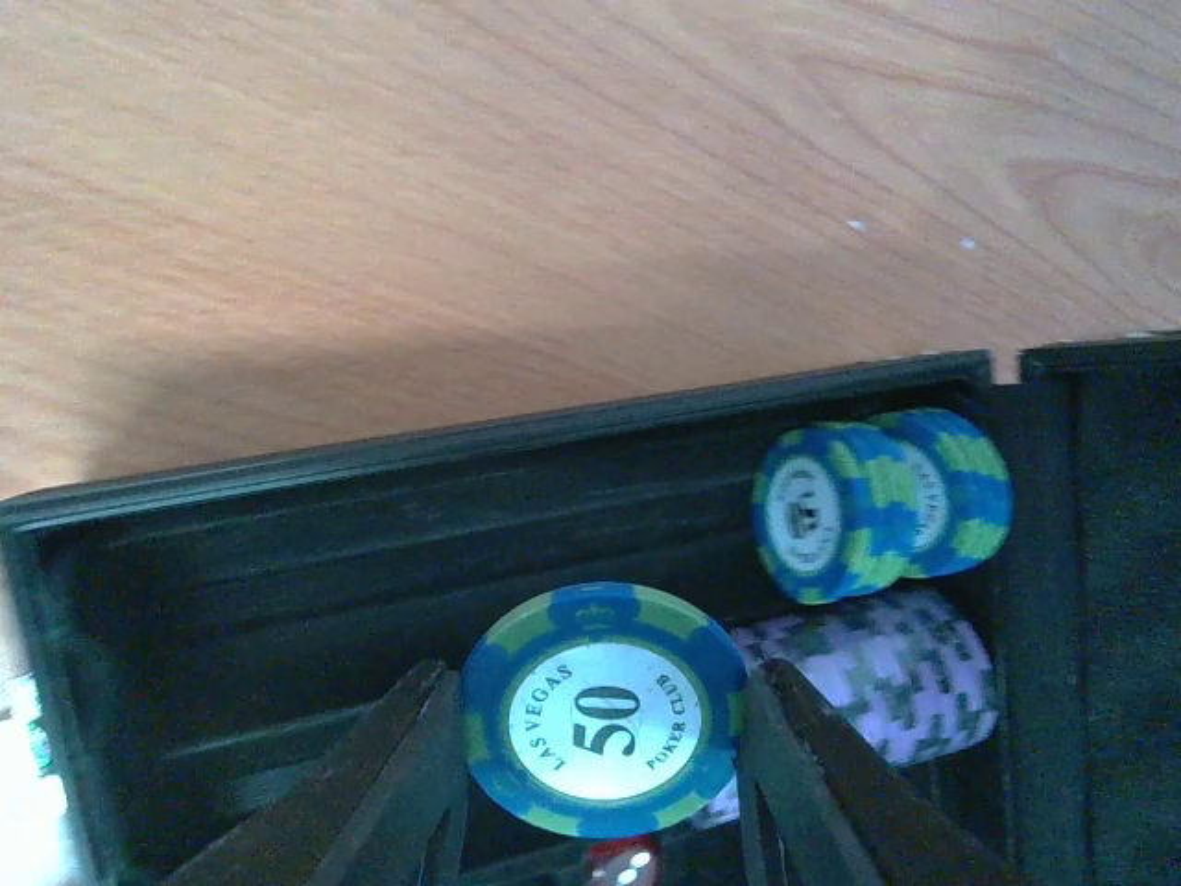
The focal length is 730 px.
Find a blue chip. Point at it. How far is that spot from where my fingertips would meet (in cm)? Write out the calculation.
Where the fingertips would meet: at (599, 698), depth ≈ 9.5 cm
Blue chip: at (604, 687), depth ≈ 8.6 cm
Forward = object depth − fingertip depth = 8.6 − 9.5 = -0.9 cm
Right of the fingertips ≈ 0.0 cm
Down from the fingertips ≈ -0.5 cm
Straight-line distance = √(forward² + right² + down²) = √((-0.9)² + 0.0² + (-0.5)²) = 1.0 cm
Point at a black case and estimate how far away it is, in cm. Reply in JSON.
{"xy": [218, 613], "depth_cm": 15.4}
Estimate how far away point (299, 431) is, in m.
0.162
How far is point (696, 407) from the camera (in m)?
0.149
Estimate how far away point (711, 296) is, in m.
0.183
